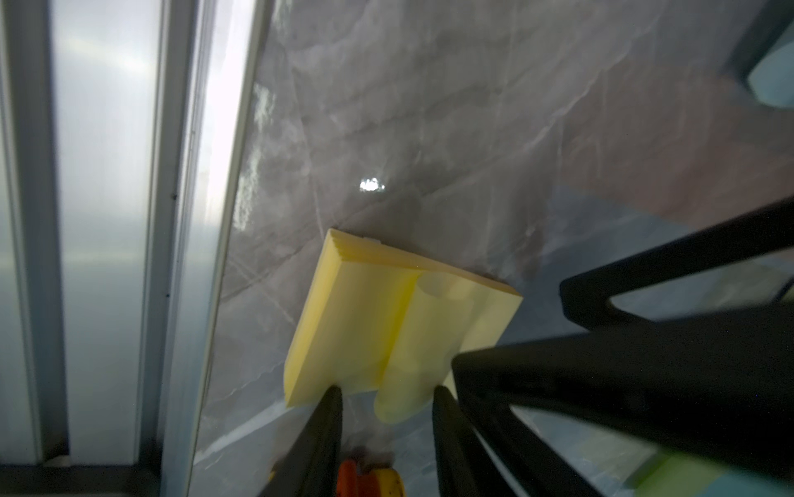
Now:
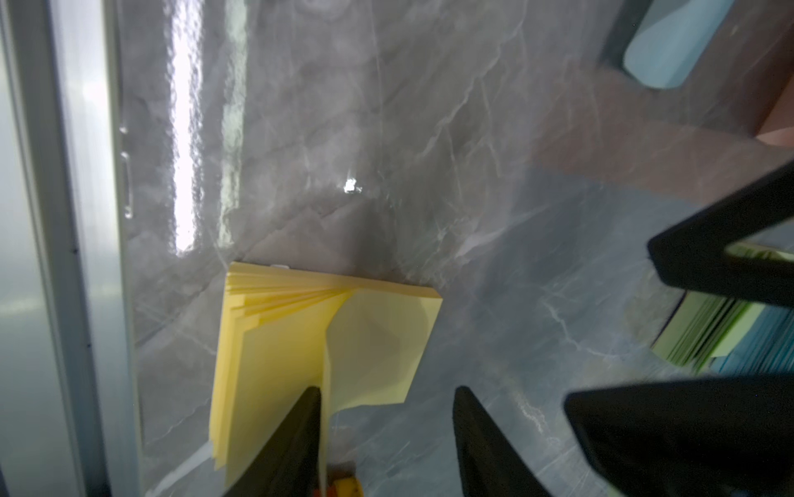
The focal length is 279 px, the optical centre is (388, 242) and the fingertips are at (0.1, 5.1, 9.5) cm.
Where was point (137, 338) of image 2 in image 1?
[223, 293]
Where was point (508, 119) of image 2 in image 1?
[621, 118]
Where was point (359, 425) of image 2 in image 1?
[407, 416]
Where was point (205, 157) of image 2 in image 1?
[328, 115]
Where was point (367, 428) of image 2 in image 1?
[414, 421]
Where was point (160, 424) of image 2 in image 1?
[224, 386]
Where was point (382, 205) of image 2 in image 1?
[481, 191]
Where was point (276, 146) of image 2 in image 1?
[396, 114]
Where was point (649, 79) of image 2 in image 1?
[767, 96]
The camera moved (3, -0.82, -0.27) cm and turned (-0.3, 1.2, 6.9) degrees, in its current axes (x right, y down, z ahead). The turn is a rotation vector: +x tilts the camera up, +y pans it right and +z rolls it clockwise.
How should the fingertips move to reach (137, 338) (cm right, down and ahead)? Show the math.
Match in image 1: (223, 293)
Lens distortion: small
With the camera's turn undone = (223, 293) rotated by (0.3, -1.2, -6.9) degrees = (223, 312)
Parallax in x = 223 − 137 = 86 px
Pixels from centre = 223 − 388 = -165 px
Depth = (focal length × move right − pixels from centre × move ahead) ÷ parallax = (279 × 3 − (-165) × (-0.27)) ÷ 86 = (837 − 44.55) ÷ 86 = 792.45 ÷ 86 = 9.2 cm
Right of the camera ≈ -8.3 cm
Down from the camera ≈ 3.0 cm
Offset = (right, down, depth) − fingertips = (-8.3, 3.0, 9.2) − (0.1, 5.1, 9.5) = (-8.4, -2.1, -0.3) cm
Would the fingertips close on that exact spot? no
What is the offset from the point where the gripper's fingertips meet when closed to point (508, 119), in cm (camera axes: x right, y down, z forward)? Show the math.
Match in image 1: (621, 118)
Lens distortion: small
With the camera's turn undone = (621, 118) rotated by (0.3, -1.2, -6.9) degrees = (596, 92)
Parallax in x = 596 − 508 = 88 px
Pixels from centre = 596 − 388 = 208 px
Depth = (focal length × move right − pixels from centre × move ahead) ÷ parallax = (279 × 3 − 208 × (-0.27)) ÷ 88 = (837 − (-56.16)) ÷ 88 = 893.16 ÷ 88 = 10.1 cm
Right of the camera ≈ 4.4 cm
Down from the camera ≈ -4.2 cm
Offset = (right, down, depth) − fingertips = (4.4, -4.2, 10.1) − (0.1, 5.1, 9.5) = (4.3, -9.3, 0.6) cm
Would the fingertips close on that exact spot? no
